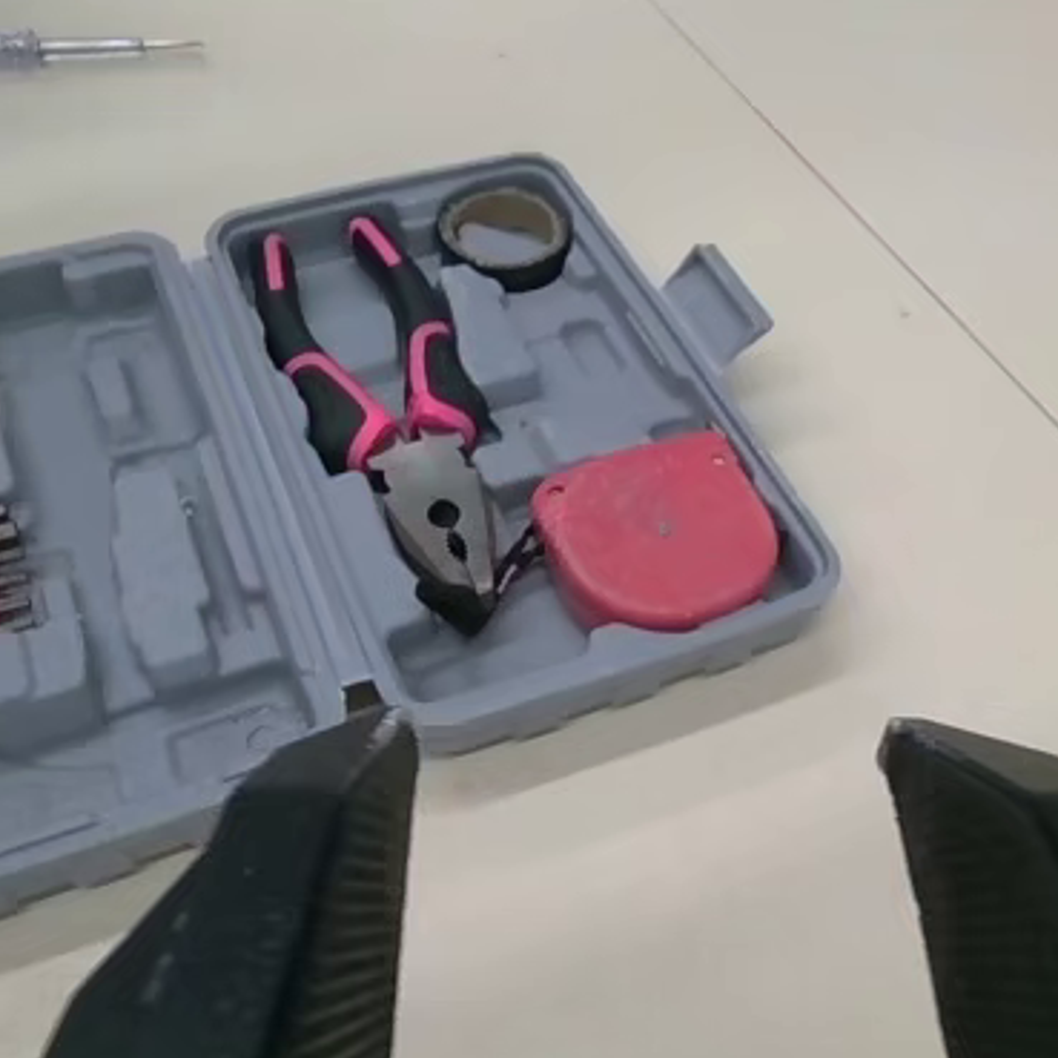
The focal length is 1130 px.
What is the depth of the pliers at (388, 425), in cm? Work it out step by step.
True size ≈ 4.7 cm
Edge pixels: (318, 458), (474, 385)
Size in pixels = √((474 − 318)² + (458 − 385)²) = 172 px
Depth = focal length × true size ÷ size in pixels = 1130 × 4.7 ÷ 172 = 30.9 cm
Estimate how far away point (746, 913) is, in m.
0.250
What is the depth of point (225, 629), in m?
0.269
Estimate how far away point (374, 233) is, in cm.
34.3
